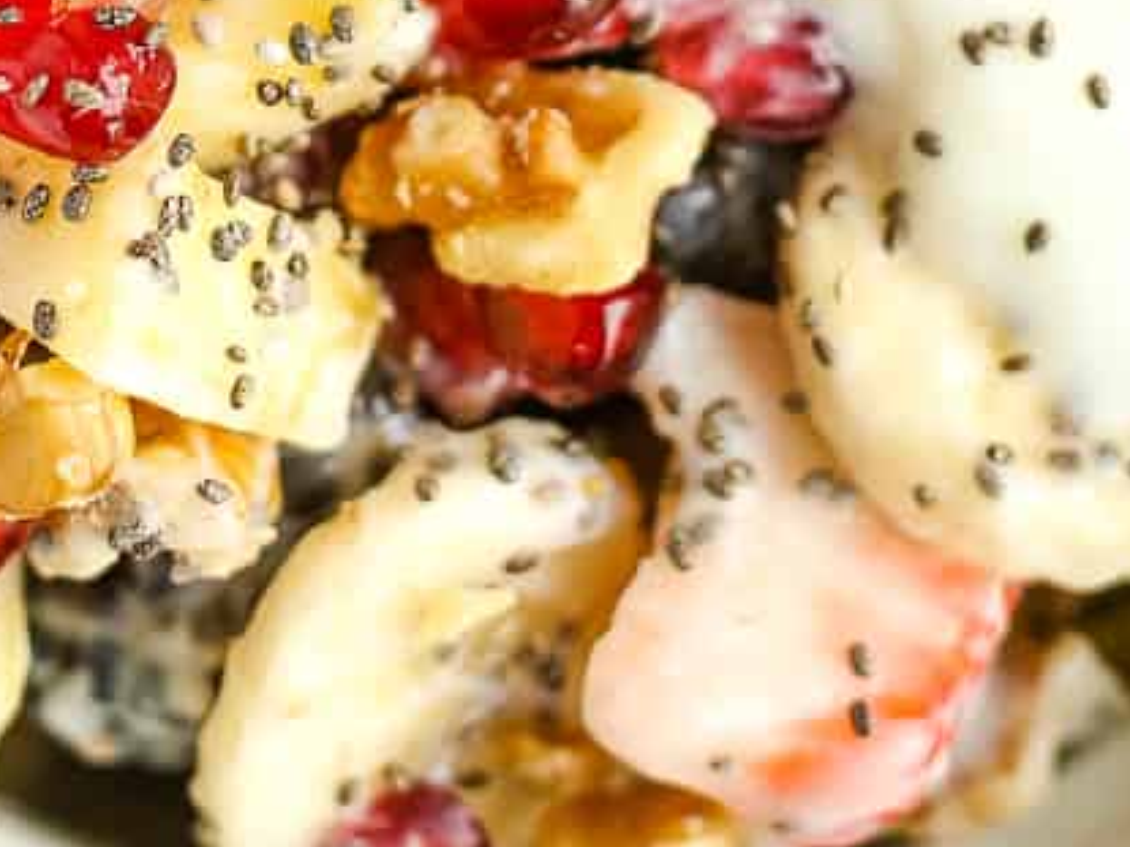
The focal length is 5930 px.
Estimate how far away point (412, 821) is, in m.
0.318
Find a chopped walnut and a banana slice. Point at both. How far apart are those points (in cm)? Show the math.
Chopped walnut: at (529, 172), depth ≈ 29.9 cm
Banana slice: at (412, 638), depth ≈ 30.9 cm
Difference across the image ≈ 2.6 cm
Depth difference = 30.9 - 29.9 = 1.0 cm
Distance = sqrt(difference across the image^2 + depth difference^2) = sqrt(2.6^2 + 1.0^2) = 2.8 cm
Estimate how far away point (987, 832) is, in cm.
32.3
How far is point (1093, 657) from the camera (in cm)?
32.3
